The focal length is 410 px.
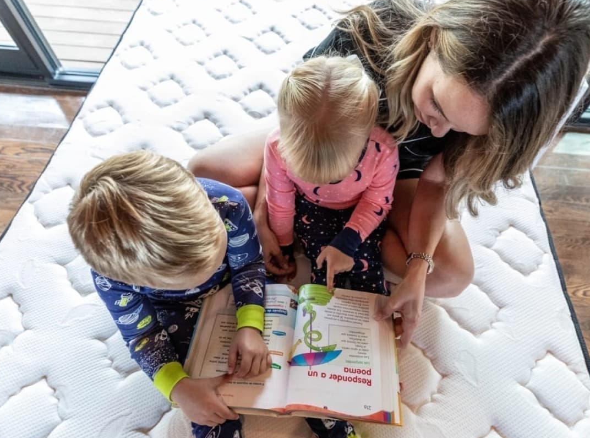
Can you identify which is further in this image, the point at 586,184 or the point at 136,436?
the point at 586,184

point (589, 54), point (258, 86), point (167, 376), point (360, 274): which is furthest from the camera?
point (258, 86)

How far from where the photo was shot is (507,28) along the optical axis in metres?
0.46

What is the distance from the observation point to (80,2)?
1568 millimetres

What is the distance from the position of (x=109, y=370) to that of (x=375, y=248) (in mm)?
529

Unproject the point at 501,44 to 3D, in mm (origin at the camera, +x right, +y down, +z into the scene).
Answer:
(236, -198, 461)

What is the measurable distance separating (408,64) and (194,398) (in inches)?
22.5

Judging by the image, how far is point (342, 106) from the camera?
0.56 metres

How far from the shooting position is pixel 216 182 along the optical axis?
2.30 ft

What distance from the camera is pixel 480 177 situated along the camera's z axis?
61cm

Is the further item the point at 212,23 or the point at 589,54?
the point at 212,23

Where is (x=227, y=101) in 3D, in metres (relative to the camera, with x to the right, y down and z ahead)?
(-0.18, -0.31, 1.09)

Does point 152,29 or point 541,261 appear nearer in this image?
point 541,261

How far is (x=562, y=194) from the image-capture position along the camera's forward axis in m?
1.15

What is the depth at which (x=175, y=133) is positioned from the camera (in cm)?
104

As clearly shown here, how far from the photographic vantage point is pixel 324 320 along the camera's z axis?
0.70 metres

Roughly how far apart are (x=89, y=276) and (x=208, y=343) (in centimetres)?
32

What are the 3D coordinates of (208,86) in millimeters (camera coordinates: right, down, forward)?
(-233, -356, 1117)

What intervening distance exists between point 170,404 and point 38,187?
60cm

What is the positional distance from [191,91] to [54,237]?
1.62ft

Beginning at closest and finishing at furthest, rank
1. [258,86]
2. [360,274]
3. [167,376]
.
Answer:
[167,376], [360,274], [258,86]

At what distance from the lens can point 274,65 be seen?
1158 millimetres

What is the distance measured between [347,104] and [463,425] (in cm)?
56
